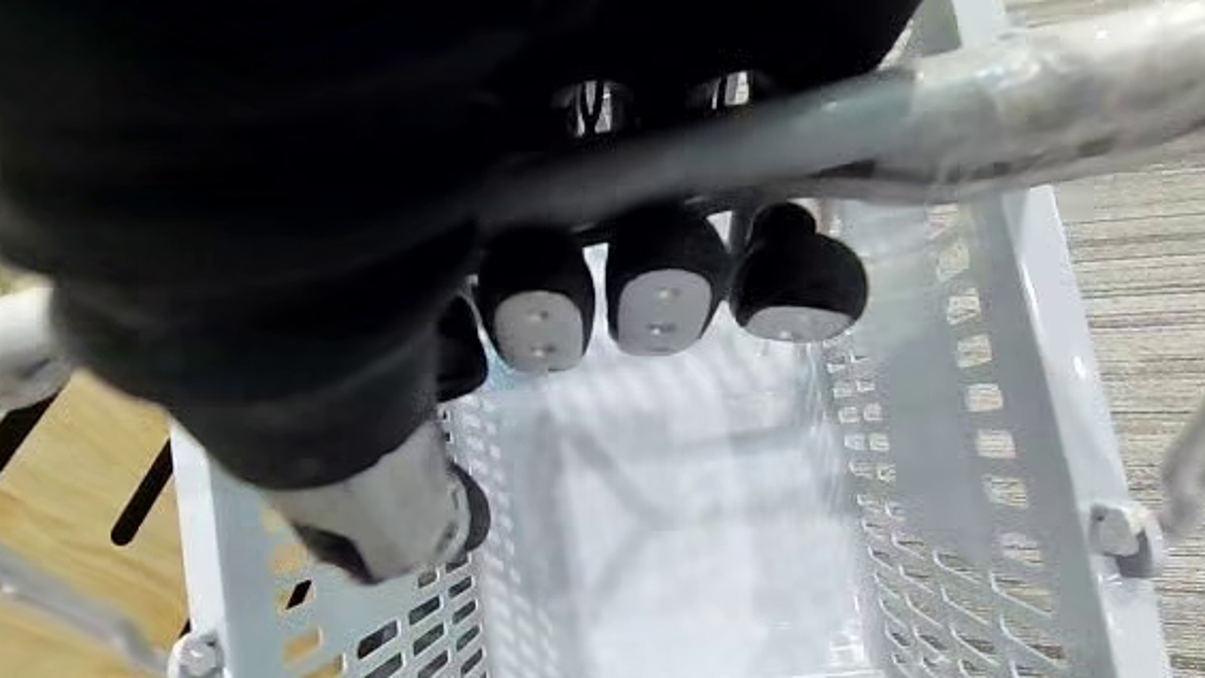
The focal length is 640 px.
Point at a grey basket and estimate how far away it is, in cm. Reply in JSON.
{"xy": [792, 606], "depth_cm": 33.7}
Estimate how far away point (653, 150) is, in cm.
7.9
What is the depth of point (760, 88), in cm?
7.3
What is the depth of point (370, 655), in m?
0.245
